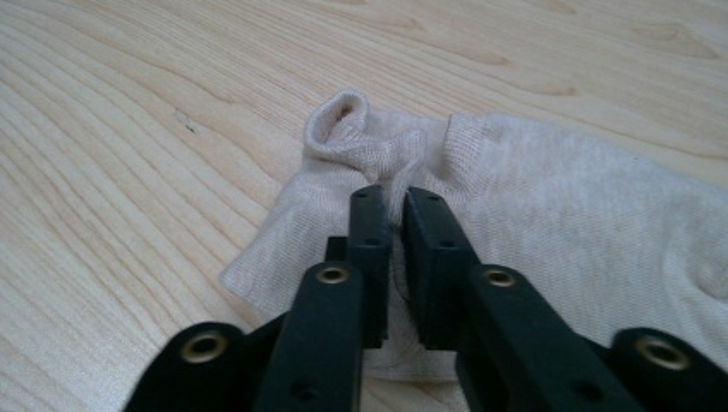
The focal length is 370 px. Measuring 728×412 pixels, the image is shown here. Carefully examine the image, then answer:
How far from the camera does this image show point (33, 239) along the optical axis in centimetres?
13.1

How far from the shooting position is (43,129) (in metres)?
0.158

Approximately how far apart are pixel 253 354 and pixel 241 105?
128 millimetres

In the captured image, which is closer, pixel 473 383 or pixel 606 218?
pixel 473 383

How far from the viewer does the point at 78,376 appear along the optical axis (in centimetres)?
10.8

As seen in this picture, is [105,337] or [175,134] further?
[175,134]

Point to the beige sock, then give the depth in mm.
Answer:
(552, 213), 95 mm

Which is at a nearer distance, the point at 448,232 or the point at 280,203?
the point at 448,232

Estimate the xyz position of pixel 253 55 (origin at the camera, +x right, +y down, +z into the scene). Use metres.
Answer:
(-0.053, -0.073, 0.180)

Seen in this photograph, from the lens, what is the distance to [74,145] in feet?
0.503

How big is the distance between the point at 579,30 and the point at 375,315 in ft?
0.622

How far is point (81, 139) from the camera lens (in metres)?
0.155

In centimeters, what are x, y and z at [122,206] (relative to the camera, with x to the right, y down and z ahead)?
(-8.9, 0.0, 13.8)

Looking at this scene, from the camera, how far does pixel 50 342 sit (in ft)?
0.372

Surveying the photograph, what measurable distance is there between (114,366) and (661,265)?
0.539 feet

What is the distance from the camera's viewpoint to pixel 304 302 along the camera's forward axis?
0.063 meters

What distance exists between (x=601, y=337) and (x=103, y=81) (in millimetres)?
215

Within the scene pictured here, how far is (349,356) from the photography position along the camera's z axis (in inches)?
2.06
